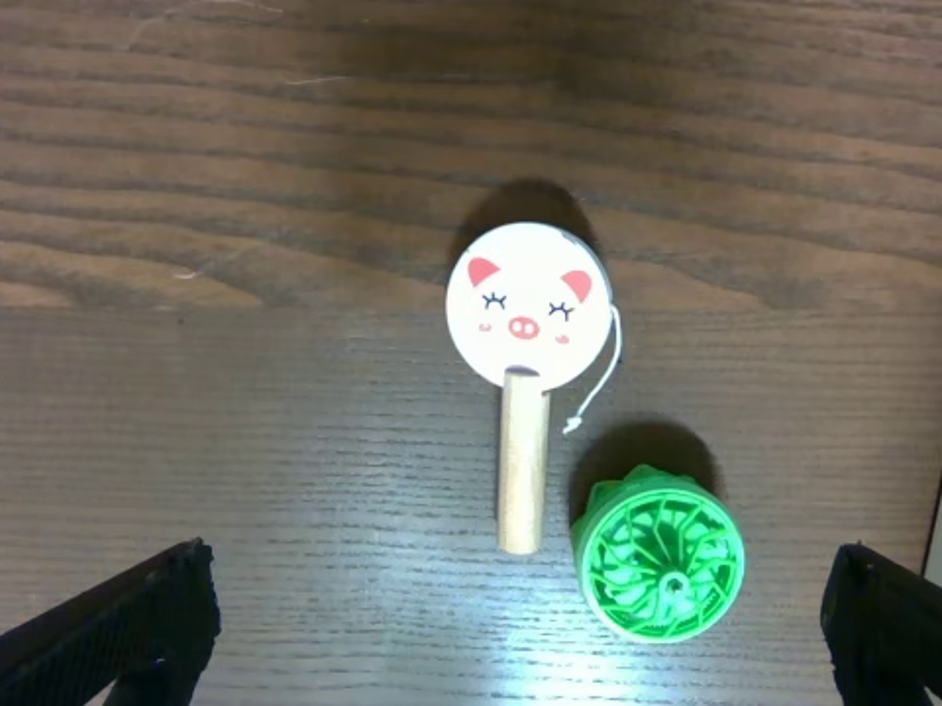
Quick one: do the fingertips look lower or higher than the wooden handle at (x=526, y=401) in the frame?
Lower
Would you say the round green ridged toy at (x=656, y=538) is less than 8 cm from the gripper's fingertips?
No
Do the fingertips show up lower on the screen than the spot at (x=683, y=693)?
No
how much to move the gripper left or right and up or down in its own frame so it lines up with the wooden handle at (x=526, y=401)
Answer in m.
Right by 0.005 m, then down by 0.024 m
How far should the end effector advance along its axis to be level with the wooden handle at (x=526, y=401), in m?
Approx. 0.095 m
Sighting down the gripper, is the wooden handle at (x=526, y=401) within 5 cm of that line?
Yes
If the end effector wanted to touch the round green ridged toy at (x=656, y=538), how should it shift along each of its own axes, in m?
Right by 0.044 m, then down by 0.061 m, then forward by 0.076 m
